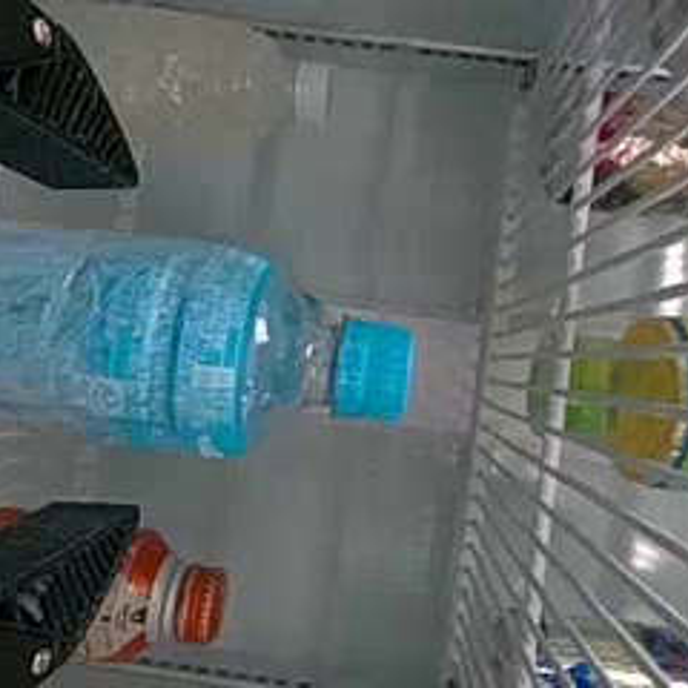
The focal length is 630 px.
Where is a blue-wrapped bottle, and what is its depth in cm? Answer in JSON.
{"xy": [136, 336], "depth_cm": 16.8}
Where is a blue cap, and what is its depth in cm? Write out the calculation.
Location: (374, 385)
Edges: (370, 417), (379, 326)
Apparent span = √((379 - 370)² + (417 - 326)²) = 91 px
Real span ≈ 2.9 cm
Distance from the camera = focal length × real span / apparent span = 630 × 2.9 / 91 = 20.1 cm
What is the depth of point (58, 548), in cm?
14.4
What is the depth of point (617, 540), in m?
0.467
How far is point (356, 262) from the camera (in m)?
0.472
